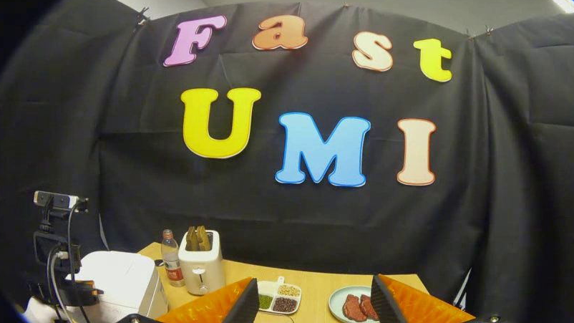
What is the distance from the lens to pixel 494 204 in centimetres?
62.4

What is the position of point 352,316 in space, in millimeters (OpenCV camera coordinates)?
(161, 461, 458)

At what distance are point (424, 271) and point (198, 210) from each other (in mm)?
1013

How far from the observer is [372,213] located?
2.686 ft

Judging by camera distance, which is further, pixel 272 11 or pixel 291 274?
pixel 272 11

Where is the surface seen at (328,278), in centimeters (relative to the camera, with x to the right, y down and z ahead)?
(13.3, 45.6, 68.9)

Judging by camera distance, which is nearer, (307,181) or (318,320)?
(318,320)

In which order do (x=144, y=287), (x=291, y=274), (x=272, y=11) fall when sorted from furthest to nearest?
(x=272, y=11) > (x=291, y=274) > (x=144, y=287)

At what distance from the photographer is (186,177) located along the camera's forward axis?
869 mm

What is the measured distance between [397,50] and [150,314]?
1.311 metres

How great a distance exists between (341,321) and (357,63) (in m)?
1.029

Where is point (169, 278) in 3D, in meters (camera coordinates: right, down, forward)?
(-0.381, 0.392, 0.563)

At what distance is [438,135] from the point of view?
80.9 cm

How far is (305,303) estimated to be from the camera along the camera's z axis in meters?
0.550

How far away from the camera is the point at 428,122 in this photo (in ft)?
2.677

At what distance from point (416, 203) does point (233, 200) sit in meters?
0.728

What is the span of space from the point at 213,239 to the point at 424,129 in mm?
915

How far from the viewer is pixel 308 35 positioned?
857 mm

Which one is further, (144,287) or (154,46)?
(154,46)

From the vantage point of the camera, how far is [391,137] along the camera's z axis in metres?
0.825

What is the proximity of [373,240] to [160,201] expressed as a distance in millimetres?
906

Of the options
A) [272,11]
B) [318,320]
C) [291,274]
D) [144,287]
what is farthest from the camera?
[272,11]

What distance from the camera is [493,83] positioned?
2.310 feet
